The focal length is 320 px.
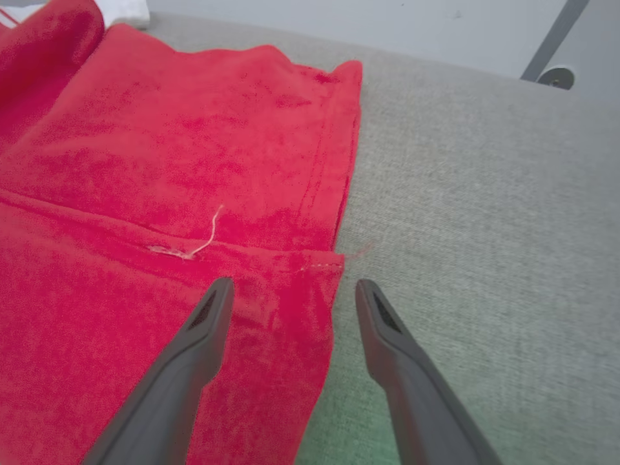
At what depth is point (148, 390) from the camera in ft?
0.208

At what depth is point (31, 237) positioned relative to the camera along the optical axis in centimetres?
12.6

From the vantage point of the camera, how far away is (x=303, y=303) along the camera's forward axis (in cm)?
12.2

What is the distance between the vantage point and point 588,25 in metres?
0.413

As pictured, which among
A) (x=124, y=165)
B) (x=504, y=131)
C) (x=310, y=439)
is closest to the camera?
(x=310, y=439)

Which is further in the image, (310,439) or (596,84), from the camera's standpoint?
(596,84)

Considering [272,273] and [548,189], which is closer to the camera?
[272,273]

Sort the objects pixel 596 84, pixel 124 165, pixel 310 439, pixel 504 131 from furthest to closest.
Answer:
pixel 596 84, pixel 504 131, pixel 124 165, pixel 310 439

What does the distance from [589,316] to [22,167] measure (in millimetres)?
264

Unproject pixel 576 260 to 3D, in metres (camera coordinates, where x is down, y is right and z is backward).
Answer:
(0.013, 0.124, -0.154)

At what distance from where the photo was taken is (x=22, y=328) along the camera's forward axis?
0.365 feet

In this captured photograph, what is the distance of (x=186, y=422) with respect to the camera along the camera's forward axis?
0.218ft

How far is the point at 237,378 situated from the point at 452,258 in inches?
4.16

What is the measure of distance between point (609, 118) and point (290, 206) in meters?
0.239

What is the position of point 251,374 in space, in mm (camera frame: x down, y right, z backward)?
(50, -21, -111)

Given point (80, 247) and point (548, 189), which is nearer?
point (80, 247)

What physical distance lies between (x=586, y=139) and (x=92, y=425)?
29.5 cm

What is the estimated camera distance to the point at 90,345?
0.111 meters

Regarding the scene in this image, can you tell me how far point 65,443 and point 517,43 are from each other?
529 millimetres

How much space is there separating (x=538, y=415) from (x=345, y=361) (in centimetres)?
7.3

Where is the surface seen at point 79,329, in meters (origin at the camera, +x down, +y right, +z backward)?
(0.037, -0.087, -0.113)

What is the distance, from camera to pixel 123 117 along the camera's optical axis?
16.4cm

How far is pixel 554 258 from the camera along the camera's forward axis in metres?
0.154
